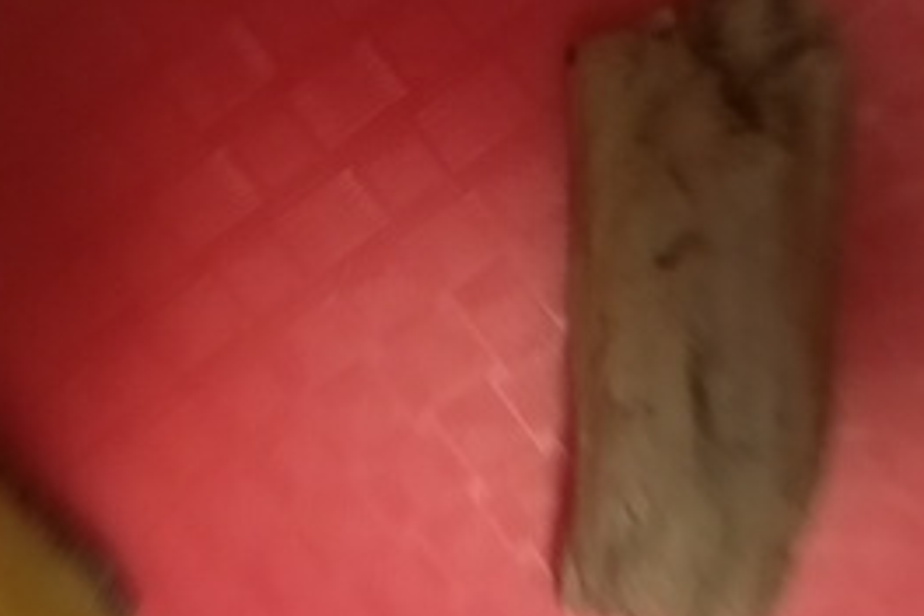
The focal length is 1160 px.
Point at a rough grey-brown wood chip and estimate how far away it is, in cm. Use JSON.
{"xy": [701, 362], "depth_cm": 9.4}
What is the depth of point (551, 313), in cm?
10.7
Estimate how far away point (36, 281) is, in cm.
10.7
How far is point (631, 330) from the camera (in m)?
0.10
